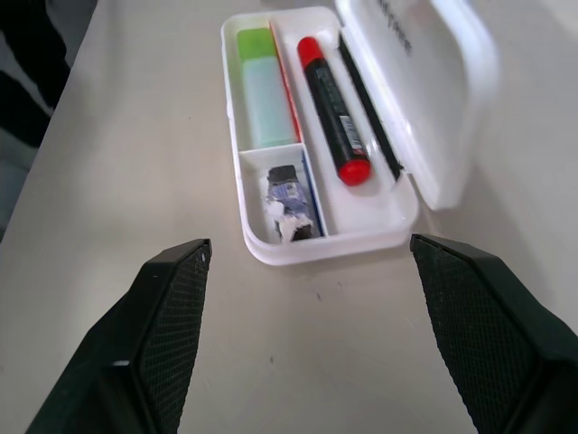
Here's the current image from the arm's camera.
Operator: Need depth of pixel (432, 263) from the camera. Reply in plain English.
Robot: The z-distance from the camera to pixel (432, 263) is 9.3 centimetres.
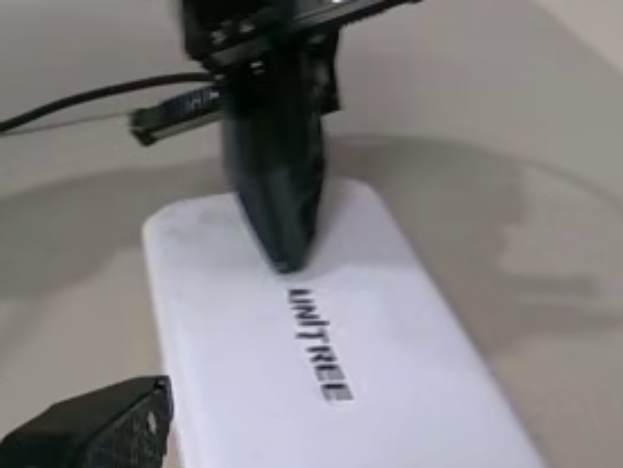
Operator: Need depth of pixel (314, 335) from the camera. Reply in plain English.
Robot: The z-distance from the camera to pixel (314, 335) is 27.4 centimetres.
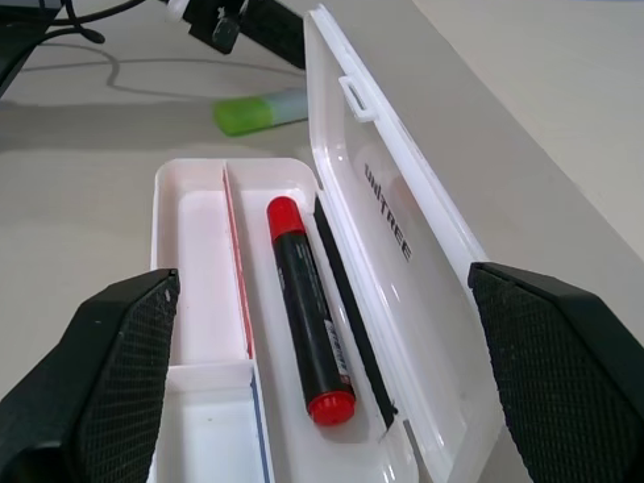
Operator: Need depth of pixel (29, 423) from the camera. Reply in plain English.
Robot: The z-distance from the camera to pixel (29, 423) is 5.6 centimetres.
